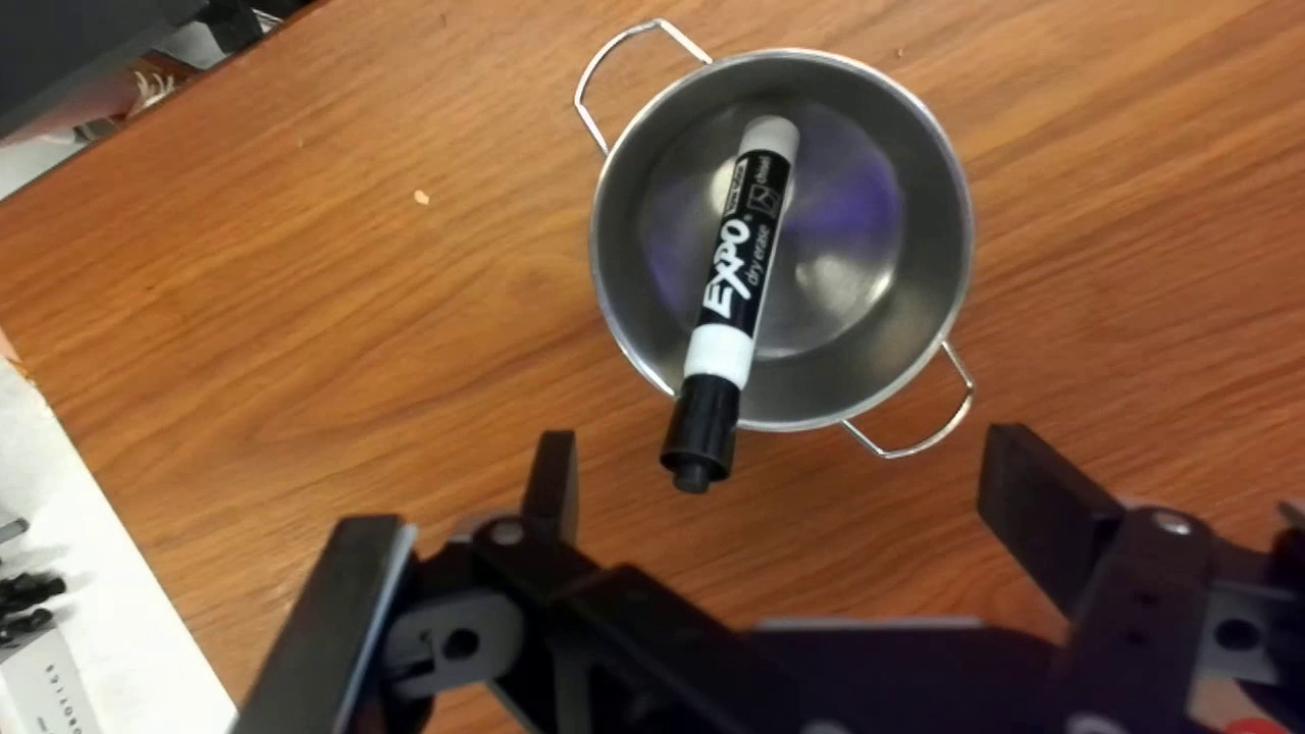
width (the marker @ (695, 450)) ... 15 mm
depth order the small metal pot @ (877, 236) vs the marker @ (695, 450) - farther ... the small metal pot
